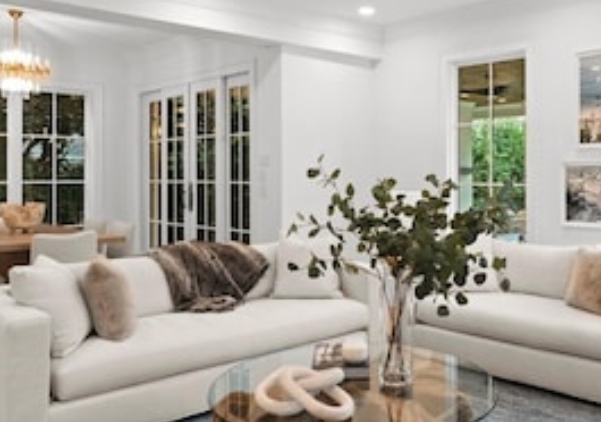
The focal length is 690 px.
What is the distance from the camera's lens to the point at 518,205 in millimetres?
5378

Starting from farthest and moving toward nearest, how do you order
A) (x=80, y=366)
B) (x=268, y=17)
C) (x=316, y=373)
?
(x=268, y=17) → (x=80, y=366) → (x=316, y=373)

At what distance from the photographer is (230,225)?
22.1 feet

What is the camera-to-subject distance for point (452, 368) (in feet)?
8.96

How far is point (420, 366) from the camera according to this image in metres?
2.78

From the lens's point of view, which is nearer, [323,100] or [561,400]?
[561,400]

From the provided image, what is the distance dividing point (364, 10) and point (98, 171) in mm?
3818

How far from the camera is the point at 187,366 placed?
11.2 feet

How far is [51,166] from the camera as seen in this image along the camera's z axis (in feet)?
25.6

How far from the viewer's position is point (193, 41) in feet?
23.2

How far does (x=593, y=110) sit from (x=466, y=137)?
1221 millimetres

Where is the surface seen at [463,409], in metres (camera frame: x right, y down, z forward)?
(0.55, 0.66, 2.26)

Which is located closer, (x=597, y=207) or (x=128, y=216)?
(x=597, y=207)

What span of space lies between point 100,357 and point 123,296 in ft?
1.15

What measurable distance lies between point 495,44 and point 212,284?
301 cm

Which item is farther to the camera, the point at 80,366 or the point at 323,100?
the point at 323,100

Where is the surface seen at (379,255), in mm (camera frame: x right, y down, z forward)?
(289, 156, 2411)

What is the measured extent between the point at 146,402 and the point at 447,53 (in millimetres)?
3885

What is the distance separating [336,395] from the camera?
7.51ft

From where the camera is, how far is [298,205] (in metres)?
6.00

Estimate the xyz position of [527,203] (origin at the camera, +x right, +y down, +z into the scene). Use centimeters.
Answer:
(179, -6, 524)

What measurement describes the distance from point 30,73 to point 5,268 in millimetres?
1685

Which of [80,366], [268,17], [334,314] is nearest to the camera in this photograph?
[80,366]
